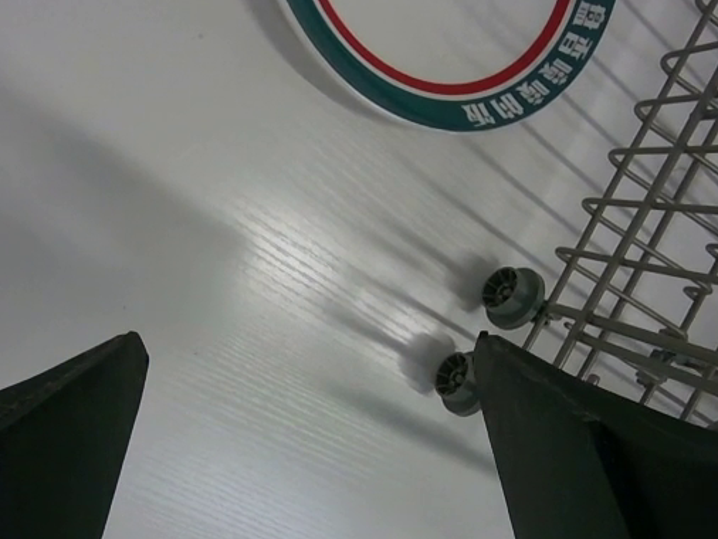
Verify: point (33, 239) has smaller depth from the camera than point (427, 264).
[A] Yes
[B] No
[A]
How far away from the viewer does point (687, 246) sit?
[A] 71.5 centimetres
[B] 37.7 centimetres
[B]
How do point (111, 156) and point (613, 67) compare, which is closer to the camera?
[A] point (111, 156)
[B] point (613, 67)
[A]
